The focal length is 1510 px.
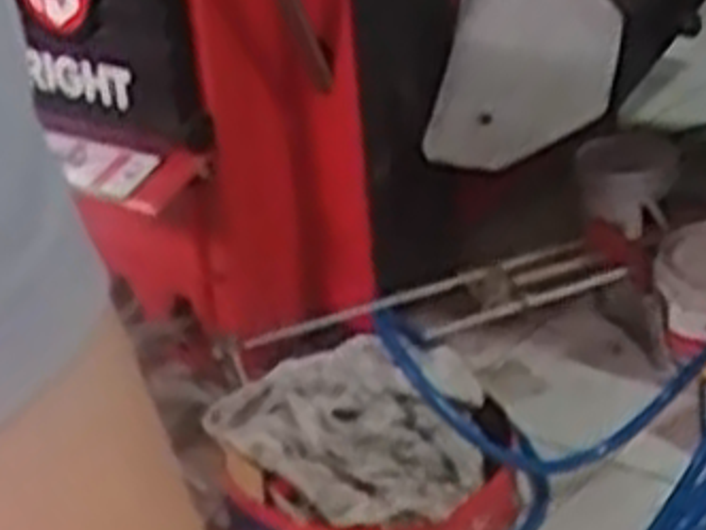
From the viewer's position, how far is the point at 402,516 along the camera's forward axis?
1.17 m

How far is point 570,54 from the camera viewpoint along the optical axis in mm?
1276

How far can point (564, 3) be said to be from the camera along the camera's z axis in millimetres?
1288

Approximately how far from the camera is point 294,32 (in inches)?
52.26

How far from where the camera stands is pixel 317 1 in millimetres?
1314

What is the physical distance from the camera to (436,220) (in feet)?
4.52

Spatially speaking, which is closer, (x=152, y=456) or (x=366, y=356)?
(x=152, y=456)

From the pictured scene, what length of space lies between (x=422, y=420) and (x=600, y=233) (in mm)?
356

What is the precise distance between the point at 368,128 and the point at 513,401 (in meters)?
0.29

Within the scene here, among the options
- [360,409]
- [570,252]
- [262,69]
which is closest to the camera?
[360,409]

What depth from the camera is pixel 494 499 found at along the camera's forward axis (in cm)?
124.3

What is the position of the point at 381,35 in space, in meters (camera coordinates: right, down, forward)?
(0.026, -0.203, 1.335)

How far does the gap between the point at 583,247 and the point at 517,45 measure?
0.26 metres

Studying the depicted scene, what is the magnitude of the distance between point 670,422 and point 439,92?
0.37 meters

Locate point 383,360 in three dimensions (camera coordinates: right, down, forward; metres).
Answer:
(0.028, 0.086, 1.353)

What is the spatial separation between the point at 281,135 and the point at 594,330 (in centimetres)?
37.9

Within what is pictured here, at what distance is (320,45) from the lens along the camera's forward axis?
4.379 feet

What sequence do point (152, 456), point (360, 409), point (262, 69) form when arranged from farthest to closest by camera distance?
point (262, 69), point (360, 409), point (152, 456)

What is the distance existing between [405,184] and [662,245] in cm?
24.8

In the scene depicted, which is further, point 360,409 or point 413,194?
point 413,194

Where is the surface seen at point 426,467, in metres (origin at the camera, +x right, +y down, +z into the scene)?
(0.059, 0.162, 1.206)

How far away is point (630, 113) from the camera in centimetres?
187.8

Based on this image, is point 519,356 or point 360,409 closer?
point 360,409
